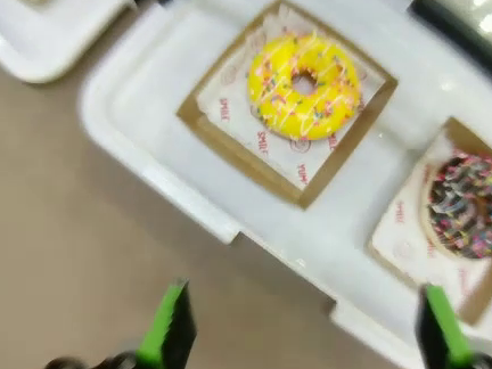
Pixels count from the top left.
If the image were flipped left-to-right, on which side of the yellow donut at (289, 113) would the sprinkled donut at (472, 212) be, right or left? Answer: left
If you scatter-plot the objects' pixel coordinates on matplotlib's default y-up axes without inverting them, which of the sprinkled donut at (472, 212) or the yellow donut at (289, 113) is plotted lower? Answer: the yellow donut
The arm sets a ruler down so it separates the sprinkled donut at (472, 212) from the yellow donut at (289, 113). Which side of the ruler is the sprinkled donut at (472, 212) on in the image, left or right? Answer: right
